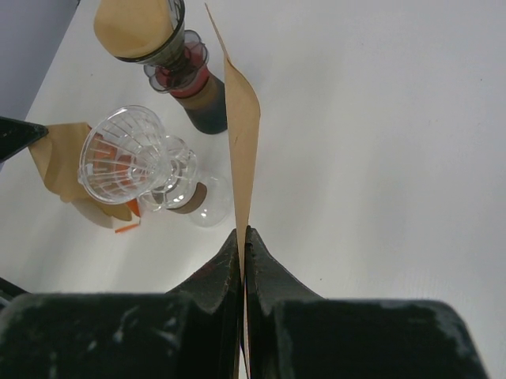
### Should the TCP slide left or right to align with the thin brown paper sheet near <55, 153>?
Left.

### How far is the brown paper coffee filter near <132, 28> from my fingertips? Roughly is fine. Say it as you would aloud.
Thirty centimetres.

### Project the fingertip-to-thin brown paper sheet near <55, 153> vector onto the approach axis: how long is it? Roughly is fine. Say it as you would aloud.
Twenty-four centimetres.

